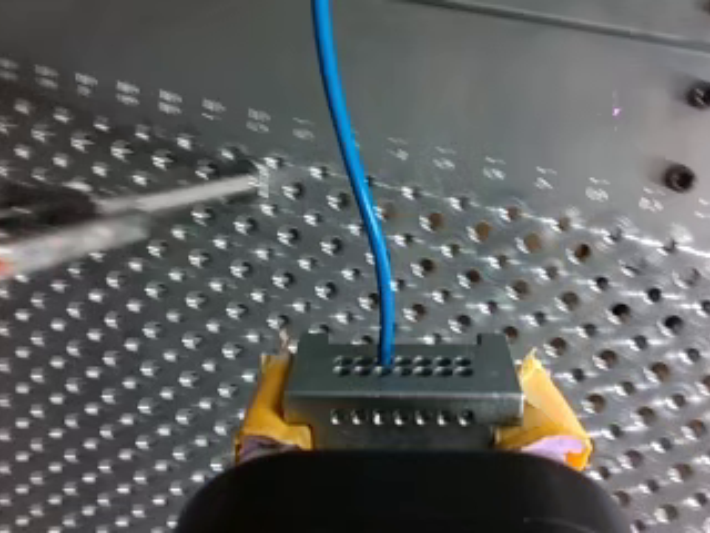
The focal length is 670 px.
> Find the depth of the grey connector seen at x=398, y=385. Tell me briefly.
Somewhere near 5 inches.
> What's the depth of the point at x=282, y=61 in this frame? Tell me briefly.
About 11 inches from the camera.
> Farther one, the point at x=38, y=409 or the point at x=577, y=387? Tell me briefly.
The point at x=38, y=409, by depth.
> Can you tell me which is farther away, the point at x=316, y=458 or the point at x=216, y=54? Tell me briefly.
That would be the point at x=216, y=54.
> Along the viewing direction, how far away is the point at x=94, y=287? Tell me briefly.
Its depth is about 13 inches.
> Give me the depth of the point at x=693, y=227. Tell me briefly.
Close to 10 inches.
